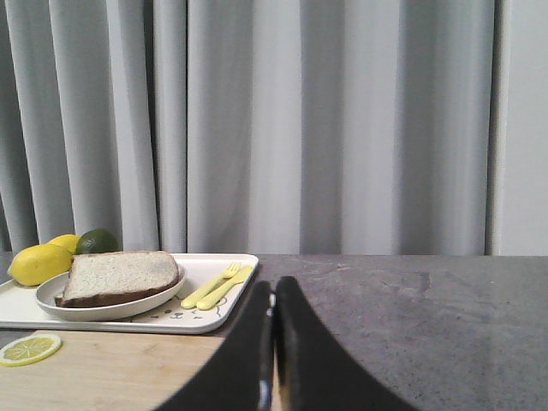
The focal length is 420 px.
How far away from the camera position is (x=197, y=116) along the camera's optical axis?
2.544ft

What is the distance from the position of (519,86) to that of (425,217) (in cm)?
26.3

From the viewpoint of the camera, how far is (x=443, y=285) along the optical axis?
24.09 inches

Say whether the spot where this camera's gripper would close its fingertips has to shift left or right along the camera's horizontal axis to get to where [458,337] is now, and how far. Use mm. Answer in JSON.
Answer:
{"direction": "right", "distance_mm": 204}

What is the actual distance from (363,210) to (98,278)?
466 mm

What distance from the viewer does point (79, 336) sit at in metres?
0.475

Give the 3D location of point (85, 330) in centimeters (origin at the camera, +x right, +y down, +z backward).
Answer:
(-22.7, 16.4, -51.8)

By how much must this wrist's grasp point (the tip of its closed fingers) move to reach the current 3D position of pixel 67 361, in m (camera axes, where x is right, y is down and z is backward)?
(-0.207, 0.134, -0.308)

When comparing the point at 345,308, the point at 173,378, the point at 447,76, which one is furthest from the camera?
the point at 447,76

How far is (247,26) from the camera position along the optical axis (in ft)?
2.545

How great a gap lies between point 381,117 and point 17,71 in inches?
26.99

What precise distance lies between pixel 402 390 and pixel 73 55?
0.774 meters

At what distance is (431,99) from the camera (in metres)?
0.740

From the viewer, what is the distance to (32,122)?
2.740 feet

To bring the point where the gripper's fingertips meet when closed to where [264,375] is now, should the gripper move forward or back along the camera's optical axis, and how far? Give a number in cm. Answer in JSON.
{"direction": "back", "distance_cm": 4.7}

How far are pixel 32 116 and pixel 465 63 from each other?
80.3 centimetres

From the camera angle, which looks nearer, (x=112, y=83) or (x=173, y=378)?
(x=173, y=378)

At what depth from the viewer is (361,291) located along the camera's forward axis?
605 mm

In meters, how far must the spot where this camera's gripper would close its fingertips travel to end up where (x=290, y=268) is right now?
0.602

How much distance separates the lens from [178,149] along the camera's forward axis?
794 mm

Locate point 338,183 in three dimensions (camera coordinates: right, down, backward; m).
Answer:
(0.127, -0.023, -0.793)

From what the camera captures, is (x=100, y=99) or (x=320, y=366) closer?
(x=320, y=366)

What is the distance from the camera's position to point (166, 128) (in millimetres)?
786

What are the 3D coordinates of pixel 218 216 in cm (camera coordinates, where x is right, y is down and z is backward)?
(-10.4, 4.0, -83.4)

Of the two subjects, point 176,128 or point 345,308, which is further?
point 176,128

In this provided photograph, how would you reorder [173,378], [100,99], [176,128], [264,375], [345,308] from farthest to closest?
[100,99]
[176,128]
[345,308]
[173,378]
[264,375]
